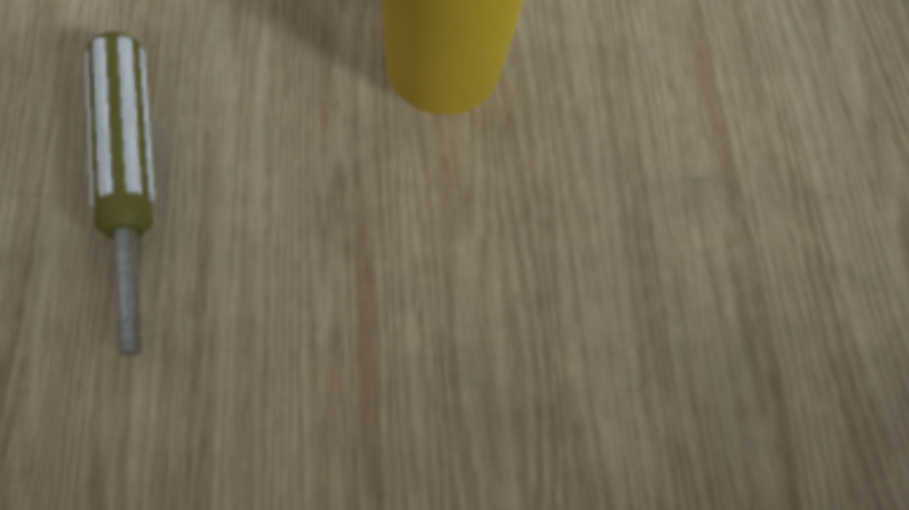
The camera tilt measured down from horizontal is 66°.
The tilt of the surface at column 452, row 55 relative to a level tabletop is 87°.
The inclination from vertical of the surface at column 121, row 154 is 80°.
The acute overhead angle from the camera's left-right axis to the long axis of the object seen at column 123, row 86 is 79°.
